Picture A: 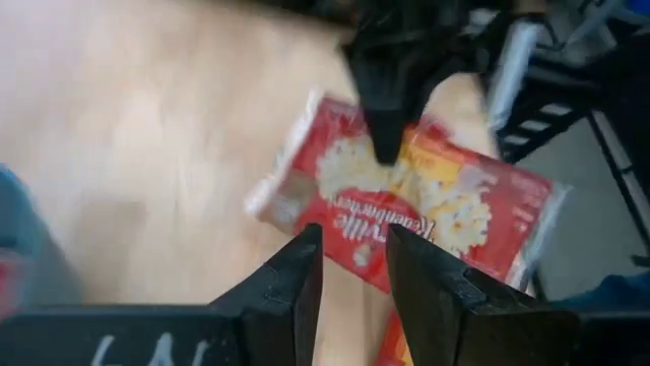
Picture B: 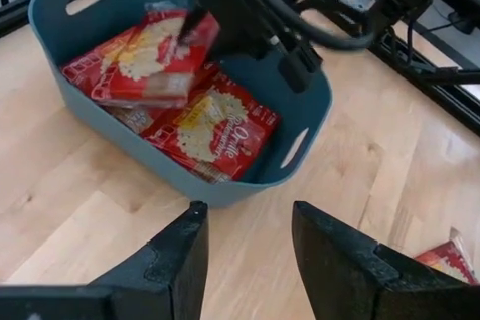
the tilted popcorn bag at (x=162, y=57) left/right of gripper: Left.
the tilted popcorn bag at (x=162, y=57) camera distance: 32 centimetres.
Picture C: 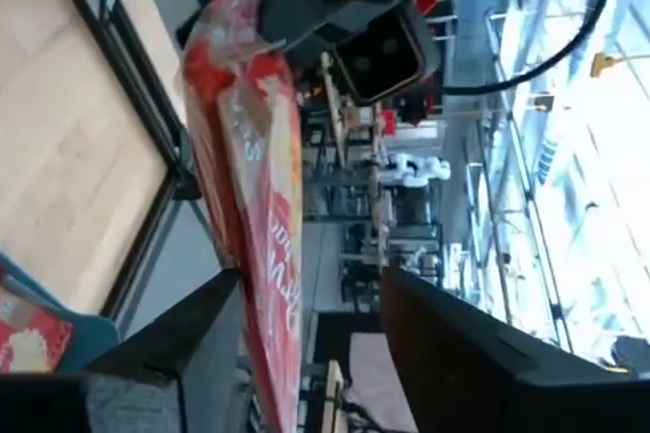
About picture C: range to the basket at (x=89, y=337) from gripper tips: 42 centimetres.
